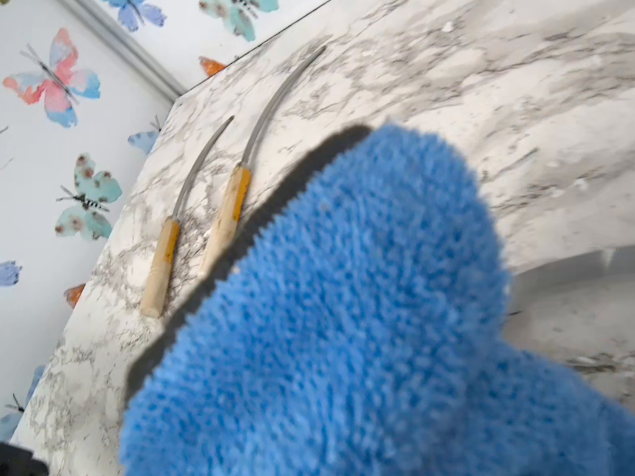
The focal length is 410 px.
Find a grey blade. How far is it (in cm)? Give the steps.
Location: (291, 81)
Edge pixels: (240, 163), (309, 56)
Size in the image = √((309 − 240)² + (163 − 56)²) = 127 px
True size ≈ 14.7 cm
Depth = focal length × true size / size in the image = 410 × 14.7 / 127 = 47.5 cm
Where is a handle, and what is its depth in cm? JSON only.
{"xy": [153, 301], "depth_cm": 45.1}
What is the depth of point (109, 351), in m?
0.517
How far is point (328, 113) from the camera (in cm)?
40.0
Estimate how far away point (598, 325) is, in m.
0.178
